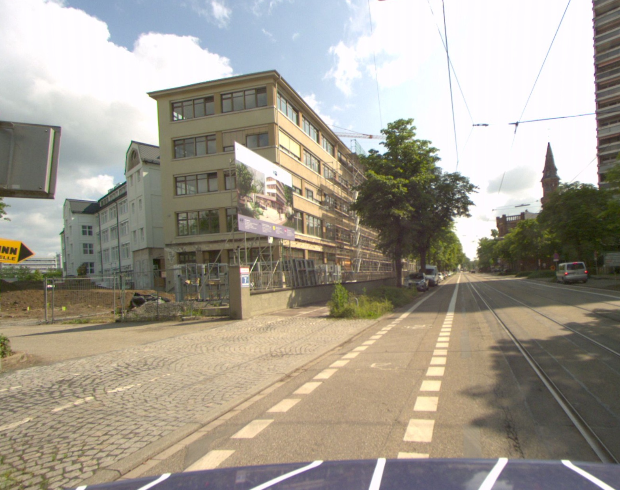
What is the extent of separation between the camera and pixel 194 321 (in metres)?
14.3

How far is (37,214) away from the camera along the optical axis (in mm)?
3712

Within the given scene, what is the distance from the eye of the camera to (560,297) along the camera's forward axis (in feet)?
50.9

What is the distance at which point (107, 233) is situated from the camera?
84.3 m

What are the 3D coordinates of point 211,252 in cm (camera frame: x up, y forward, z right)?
(-107, 4604, -1099)

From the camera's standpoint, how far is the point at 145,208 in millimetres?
52525

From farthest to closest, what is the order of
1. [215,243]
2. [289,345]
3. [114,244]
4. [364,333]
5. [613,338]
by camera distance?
[114,244]
[215,243]
[364,333]
[289,345]
[613,338]

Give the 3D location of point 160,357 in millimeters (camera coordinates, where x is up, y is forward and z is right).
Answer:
(-2500, 8583, -3184)

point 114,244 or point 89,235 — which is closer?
point 114,244

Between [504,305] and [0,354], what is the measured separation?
15.0m

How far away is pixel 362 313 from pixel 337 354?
5532mm

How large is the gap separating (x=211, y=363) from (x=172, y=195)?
119 feet

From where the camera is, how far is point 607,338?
641 cm

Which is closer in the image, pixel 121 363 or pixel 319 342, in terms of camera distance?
pixel 121 363

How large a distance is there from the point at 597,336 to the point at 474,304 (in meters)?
8.58

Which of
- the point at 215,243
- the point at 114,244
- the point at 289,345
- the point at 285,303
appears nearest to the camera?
the point at 289,345

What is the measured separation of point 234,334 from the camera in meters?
11.2

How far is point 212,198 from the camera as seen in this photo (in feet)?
129

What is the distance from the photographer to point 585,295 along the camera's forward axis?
52.1 ft

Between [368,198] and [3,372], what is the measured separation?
19.1m

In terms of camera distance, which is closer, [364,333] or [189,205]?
[364,333]

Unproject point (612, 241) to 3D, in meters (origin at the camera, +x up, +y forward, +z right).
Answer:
(0.59, 30.78, 30.20)

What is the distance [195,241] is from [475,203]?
92.1 ft
